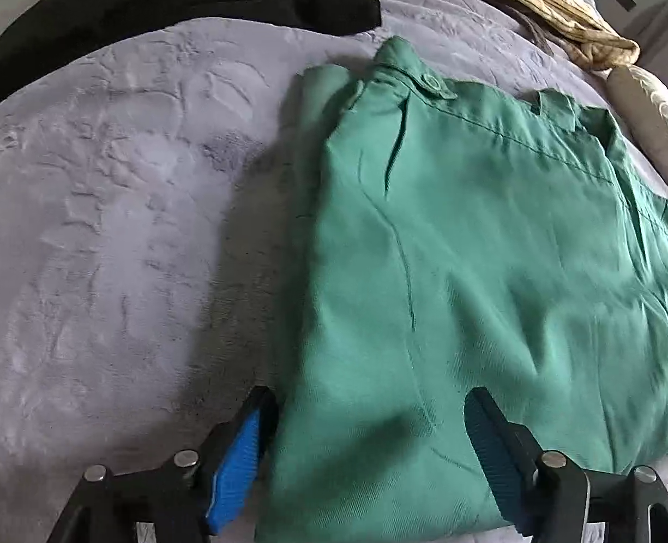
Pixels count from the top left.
[request] the depth at the lilac plush bedspread at (x=94, y=258)? No need to be exact.
[reply] Close to 13 cm.
[request] Checking: how far is point (x=591, y=377) from my camera right now? No need to be exact.
[reply] Maybe 15 cm.
[request] I need to know: is point (x=193, y=362) over 31 cm from the camera?
[reply] no
[request] Need the closer of point (x=458, y=103) and point (x=199, y=383) to the camera.
[reply] It's point (x=199, y=383).
